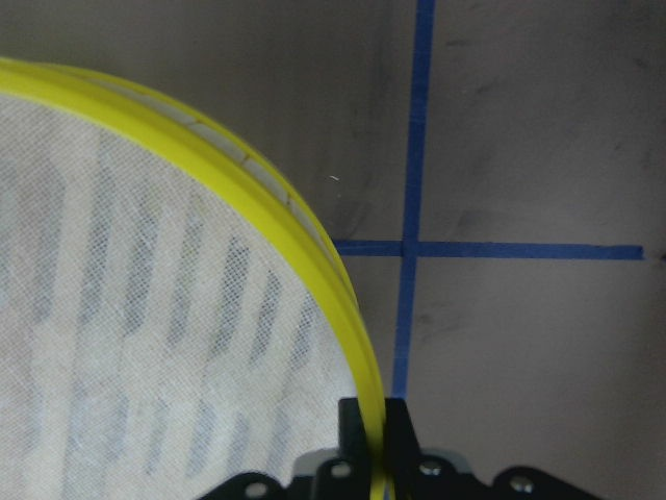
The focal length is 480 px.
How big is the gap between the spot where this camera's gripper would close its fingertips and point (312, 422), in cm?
2.1

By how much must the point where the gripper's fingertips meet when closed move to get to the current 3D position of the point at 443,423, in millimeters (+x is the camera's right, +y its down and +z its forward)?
(61, 61, 171)

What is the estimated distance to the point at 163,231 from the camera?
0.147m

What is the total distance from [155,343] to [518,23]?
0.249 meters

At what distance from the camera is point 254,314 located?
6.15 inches

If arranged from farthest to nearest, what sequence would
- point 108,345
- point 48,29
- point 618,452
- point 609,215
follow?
1. point 618,452
2. point 609,215
3. point 48,29
4. point 108,345

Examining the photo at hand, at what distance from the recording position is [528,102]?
27.9 centimetres

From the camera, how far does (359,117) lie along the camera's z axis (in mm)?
274

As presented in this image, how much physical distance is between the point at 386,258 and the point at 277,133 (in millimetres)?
99

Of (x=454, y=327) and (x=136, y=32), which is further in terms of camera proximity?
(x=454, y=327)

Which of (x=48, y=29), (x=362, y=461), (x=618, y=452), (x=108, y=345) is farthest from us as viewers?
(x=618, y=452)

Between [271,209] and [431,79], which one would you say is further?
[431,79]

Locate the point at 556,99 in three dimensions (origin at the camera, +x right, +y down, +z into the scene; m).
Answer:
(0.126, -0.086, 0.280)

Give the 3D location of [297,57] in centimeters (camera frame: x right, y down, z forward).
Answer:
(-2.3, -10.4, 26.4)

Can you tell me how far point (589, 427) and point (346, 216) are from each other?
233 millimetres

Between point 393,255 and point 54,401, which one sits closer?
point 54,401

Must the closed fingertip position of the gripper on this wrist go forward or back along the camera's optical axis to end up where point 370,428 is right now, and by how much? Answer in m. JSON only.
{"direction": "back", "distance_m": 0.022}

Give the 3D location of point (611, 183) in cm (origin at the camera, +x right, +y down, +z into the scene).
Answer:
(16.7, -3.9, 29.5)

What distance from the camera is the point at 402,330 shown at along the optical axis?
1.018 ft

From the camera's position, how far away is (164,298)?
154mm

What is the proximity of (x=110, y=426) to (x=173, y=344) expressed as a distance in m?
0.041

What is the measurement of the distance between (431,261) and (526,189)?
0.072 m

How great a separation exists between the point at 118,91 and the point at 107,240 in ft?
0.163

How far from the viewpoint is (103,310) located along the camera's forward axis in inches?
6.12

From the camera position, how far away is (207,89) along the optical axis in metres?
0.265

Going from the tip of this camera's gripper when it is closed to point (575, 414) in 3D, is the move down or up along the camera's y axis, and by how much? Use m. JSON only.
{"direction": "down", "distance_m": 0.057}

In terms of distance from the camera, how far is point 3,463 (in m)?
0.170
